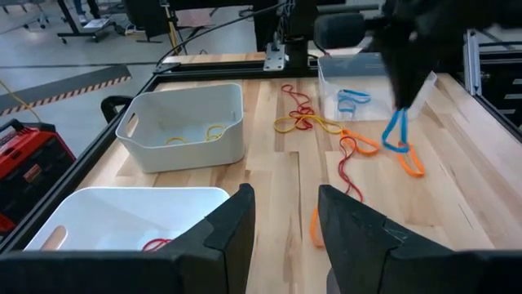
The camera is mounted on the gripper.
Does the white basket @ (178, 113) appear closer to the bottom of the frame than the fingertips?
no
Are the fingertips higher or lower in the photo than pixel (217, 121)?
lower
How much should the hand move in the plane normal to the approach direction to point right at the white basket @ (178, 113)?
17.7 cm to the left and 5.3 cm down
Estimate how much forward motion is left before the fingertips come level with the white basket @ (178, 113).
40.8 cm
